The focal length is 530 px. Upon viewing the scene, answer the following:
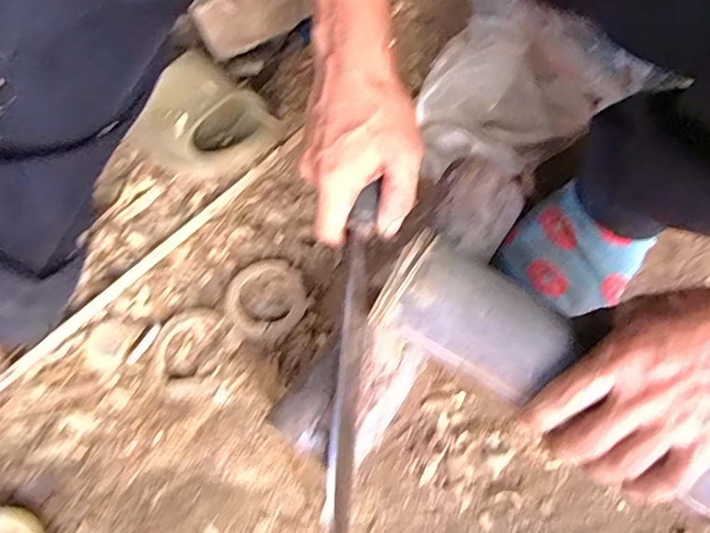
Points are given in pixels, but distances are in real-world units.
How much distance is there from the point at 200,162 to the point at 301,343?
186 millimetres

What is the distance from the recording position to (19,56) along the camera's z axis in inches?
15.51

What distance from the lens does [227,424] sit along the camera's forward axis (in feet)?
1.393

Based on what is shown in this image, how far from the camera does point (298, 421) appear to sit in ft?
1.180

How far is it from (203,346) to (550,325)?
276mm

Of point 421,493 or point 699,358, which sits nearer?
point 699,358

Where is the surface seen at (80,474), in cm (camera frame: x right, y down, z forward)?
(-20.6, 15.5, 42.1)

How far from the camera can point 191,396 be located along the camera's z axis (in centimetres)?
43.1

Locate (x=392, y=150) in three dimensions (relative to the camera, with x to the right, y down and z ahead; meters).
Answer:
(0.023, -0.072, 0.327)

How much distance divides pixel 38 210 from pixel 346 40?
27.2 centimetres

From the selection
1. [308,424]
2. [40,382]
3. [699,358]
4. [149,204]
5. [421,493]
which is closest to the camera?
[699,358]

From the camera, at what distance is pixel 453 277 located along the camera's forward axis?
0.336m

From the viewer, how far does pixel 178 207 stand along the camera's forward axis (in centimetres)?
50.1

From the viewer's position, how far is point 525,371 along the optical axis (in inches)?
12.80

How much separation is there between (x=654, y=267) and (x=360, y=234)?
281 mm

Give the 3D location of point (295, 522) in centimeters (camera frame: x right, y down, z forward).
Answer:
(-4.2, 18.2, 39.3)

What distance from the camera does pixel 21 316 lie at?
1.404ft

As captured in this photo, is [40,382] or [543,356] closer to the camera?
[543,356]

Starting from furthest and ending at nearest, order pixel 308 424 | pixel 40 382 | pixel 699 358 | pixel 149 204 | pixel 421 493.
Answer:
pixel 149 204, pixel 40 382, pixel 421 493, pixel 308 424, pixel 699 358

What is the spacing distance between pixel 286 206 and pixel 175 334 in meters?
0.146

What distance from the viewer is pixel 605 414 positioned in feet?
0.991

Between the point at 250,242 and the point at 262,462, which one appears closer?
the point at 262,462
